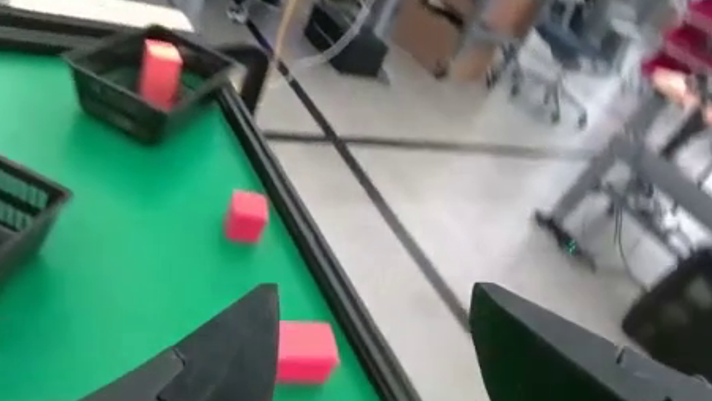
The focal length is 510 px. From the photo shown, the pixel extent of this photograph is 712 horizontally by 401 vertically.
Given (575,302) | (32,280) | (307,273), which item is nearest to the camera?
(32,280)

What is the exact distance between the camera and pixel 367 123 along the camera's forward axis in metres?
2.679

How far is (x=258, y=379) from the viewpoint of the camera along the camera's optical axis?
8.2 centimetres

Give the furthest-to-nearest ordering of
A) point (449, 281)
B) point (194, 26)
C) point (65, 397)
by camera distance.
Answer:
point (194, 26), point (449, 281), point (65, 397)

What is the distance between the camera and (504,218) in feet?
8.233

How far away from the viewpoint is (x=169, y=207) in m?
0.433

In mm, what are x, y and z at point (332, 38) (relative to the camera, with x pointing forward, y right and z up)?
(3142, -151, 986)

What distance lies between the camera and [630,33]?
3.835 metres

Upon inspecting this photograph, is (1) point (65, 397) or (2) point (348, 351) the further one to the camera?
(2) point (348, 351)

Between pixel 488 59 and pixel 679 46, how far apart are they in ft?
6.001

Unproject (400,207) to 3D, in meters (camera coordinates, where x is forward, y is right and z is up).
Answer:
(2.193, 0.183, -0.032)

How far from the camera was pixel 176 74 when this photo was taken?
19.90 inches

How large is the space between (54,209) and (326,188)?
69.14 inches

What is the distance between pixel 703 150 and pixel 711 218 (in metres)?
0.763

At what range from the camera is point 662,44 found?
4667 millimetres

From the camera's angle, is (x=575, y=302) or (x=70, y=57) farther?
(x=575, y=302)

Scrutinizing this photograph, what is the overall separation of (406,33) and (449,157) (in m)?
1.446

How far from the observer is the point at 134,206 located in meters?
0.418

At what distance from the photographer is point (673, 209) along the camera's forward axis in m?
2.681

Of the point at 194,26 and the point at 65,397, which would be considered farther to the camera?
the point at 194,26

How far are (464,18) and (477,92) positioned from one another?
538 mm

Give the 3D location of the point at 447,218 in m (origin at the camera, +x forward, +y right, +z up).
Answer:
(2.287, 0.400, -0.083)

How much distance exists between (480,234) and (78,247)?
2.078 m
